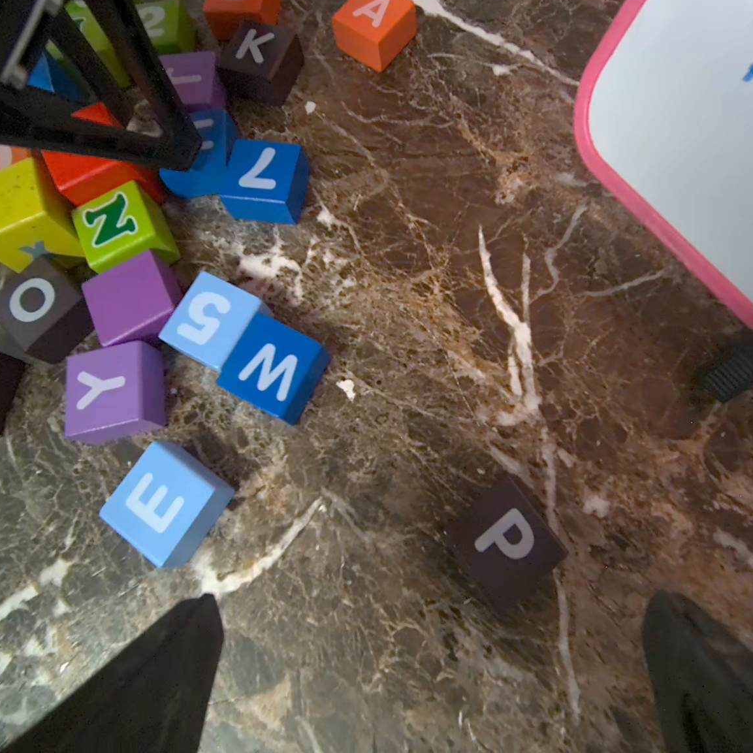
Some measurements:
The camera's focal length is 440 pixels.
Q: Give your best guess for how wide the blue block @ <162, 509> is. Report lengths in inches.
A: 1.3
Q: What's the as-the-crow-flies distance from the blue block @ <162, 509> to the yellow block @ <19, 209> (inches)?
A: 4.9
